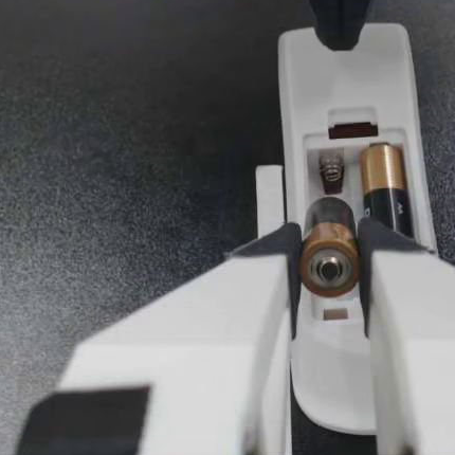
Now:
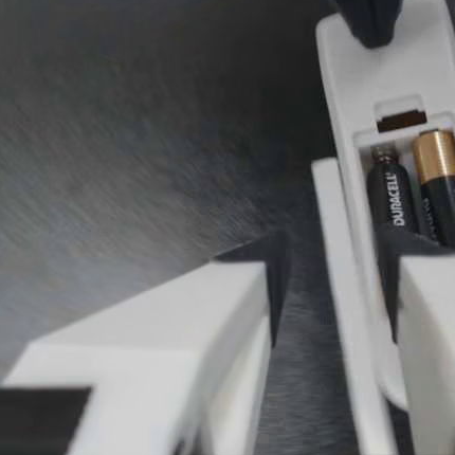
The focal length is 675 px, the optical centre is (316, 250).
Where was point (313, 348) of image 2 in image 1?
hidden
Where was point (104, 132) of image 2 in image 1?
[44, 108]
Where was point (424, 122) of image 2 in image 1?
[375, 135]
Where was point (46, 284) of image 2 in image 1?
out of view
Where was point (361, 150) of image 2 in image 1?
[309, 154]
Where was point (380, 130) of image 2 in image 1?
[331, 137]
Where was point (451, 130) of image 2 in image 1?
[400, 146]
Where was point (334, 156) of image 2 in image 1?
[280, 162]
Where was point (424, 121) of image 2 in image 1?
[375, 134]
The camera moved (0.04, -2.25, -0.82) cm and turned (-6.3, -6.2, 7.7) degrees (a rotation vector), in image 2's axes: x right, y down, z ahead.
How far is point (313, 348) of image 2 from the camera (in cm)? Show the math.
In image 1: hidden, so can't triangulate
Depth by eye ~ 22.3 cm
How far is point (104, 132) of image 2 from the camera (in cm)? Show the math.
In image 1: (44, 108)
Lens distortion: small
Corrected for the turn = (44, 108) rotated by (6.3, 6.2, -7.7) degrees = (99, 69)
Disparity in y = 69 - 132 = -63 px
Pixels from centre = 69 - 250 = -181 px
Depth = (focal length * move down - pixels from centre * move ahead) / disparity = (675 * (-2.25) - (-181) * (-0.82)) / (-63) = (-1518.75 - 148.42) / (-63) = -1667.17 / (-63) = 26.5 cm
